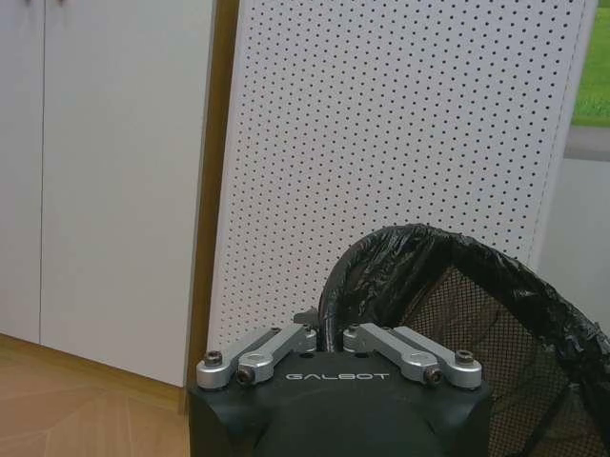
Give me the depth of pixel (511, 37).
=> Approx. 54.6cm
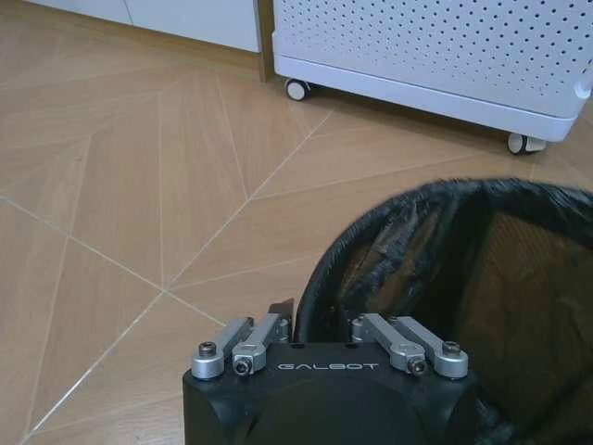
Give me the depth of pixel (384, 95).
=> Approx. 68.4cm
